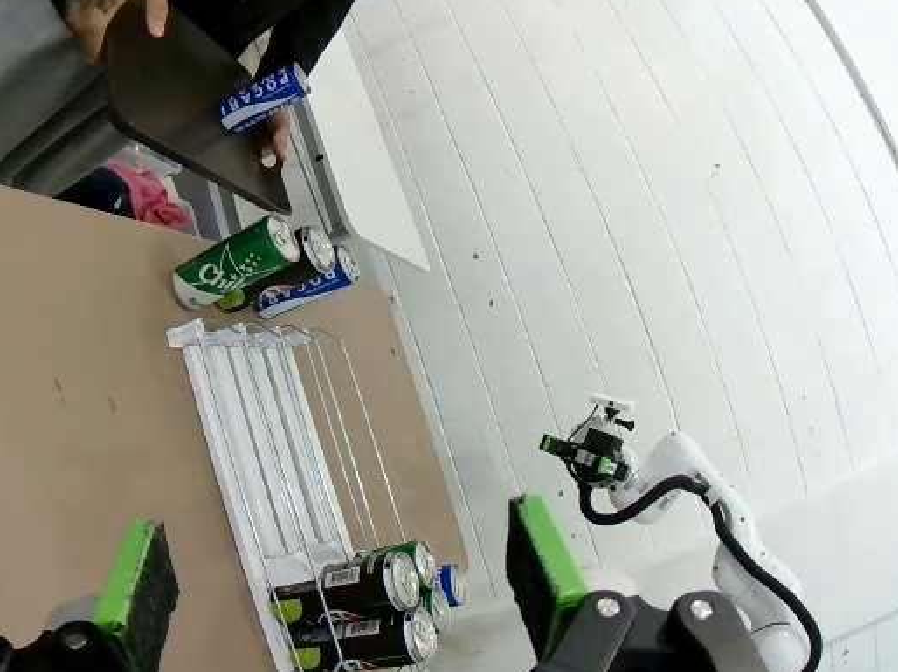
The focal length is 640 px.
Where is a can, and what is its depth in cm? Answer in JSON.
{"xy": [264, 246], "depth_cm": 58.2}
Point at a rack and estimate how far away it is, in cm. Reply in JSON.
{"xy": [268, 391], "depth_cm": 71.5}
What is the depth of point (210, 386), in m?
0.617
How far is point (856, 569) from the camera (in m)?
1.544
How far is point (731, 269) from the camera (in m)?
1.836
